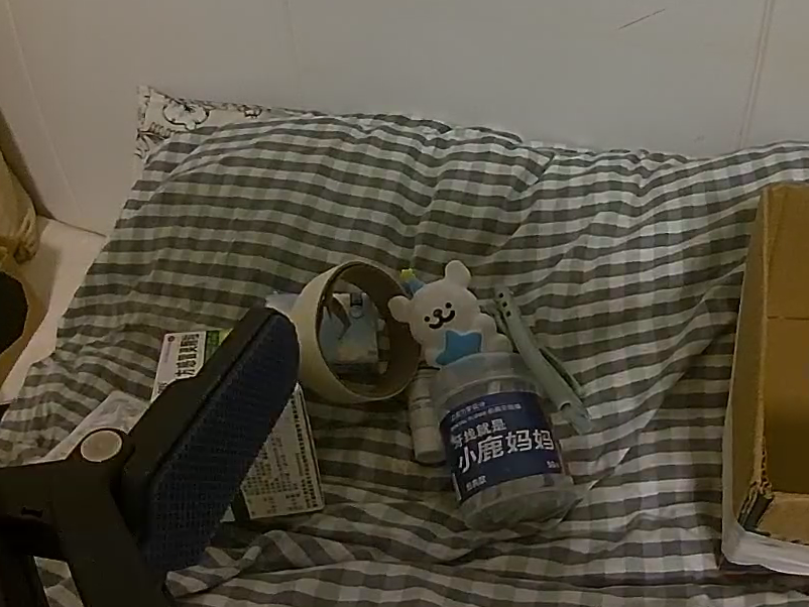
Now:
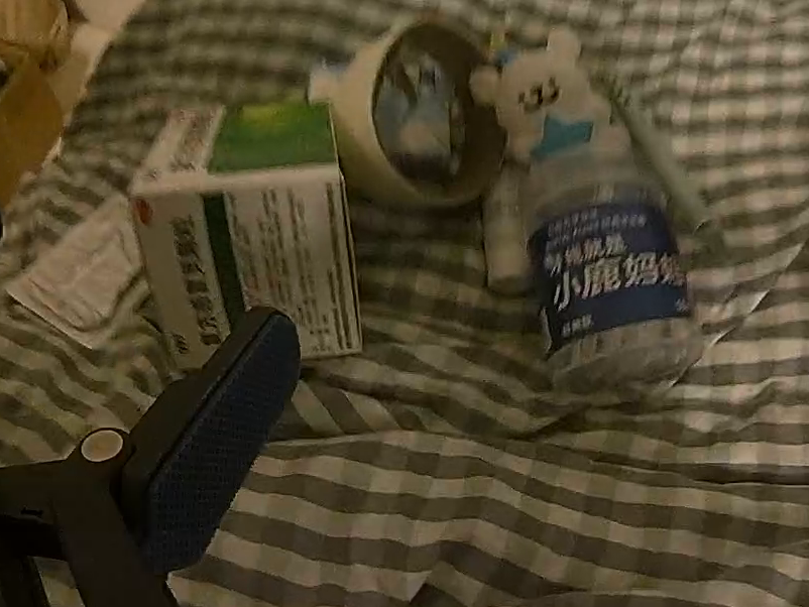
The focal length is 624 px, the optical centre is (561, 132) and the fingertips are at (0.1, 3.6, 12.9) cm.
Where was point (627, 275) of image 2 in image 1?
[508, 446]
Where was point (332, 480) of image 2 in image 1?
[311, 594]
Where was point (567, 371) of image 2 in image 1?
[473, 515]
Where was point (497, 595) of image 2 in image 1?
out of view
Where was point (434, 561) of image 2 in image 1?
out of view
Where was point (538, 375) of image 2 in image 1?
[455, 520]
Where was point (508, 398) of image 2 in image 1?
[434, 537]
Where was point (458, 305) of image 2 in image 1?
[393, 473]
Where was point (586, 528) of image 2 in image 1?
out of view
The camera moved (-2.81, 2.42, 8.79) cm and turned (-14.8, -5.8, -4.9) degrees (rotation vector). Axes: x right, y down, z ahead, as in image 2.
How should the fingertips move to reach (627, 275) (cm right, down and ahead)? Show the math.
Match in image 1: (508, 446)
Lens distortion: too large to triangulate
Depth ≈ 20.7 cm
Right of the camera ≈ 2.2 cm
Down from the camera ≈ 4.9 cm
Offset = (right, down, depth) − fingertips = (2.2, 4.9, 20.7) − (0.1, 3.6, 12.9) = (2.1, 1.3, 7.8) cm
If I closed now, would that point be between the fingertips? no
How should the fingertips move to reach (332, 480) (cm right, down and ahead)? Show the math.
Match in image 1: (311, 594)
Lens distortion: too large to triangulate
Depth ≈ 15.7 cm
Right of the camera ≈ -6.9 cm
Down from the camera ≈ 10.5 cm
Offset = (right, down, depth) − fingertips = (-6.9, 10.5, 15.7) − (0.1, 3.6, 12.9) = (-7.0, 6.9, 2.8) cm
If I closed now, would that point be between the fingertips? no
